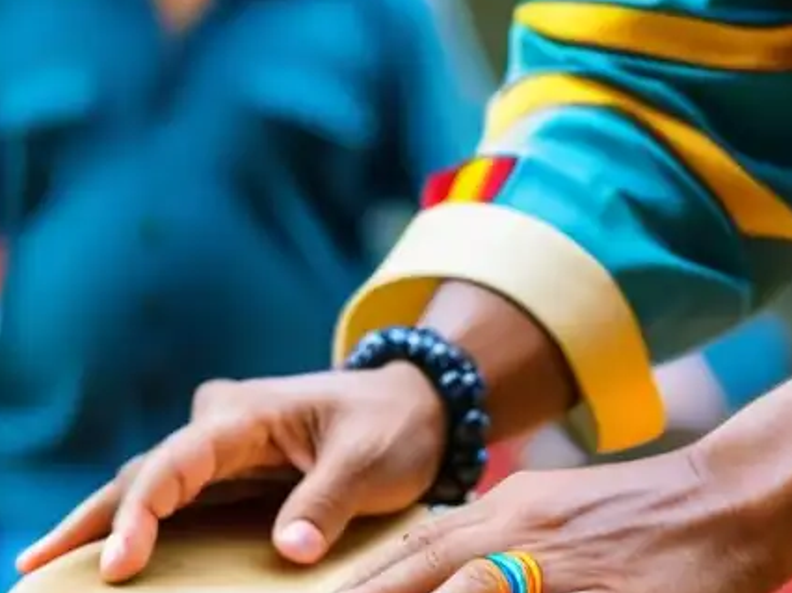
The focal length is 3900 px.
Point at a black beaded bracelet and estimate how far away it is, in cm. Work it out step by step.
Pixel: (452, 396)
Opposite edges: (400, 326), (478, 484)
Size in the image = √((478 - 400)² + (484 - 326)²) = 176 px
Actual size ≈ 7.4 cm
Distance = focal length · actual size / size in the image = 3900 · 7.4 / 176 = 164.0 cm
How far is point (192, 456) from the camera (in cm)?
155.4
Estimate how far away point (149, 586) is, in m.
1.507
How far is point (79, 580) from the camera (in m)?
1.505
